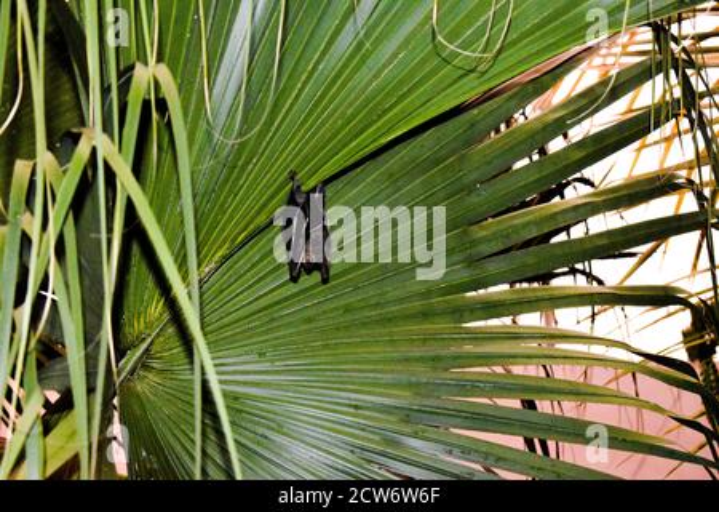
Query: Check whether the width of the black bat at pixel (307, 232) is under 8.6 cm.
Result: Yes.
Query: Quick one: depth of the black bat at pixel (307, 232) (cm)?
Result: 143.6 cm.
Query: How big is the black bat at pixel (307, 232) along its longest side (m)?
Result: 0.105 m.
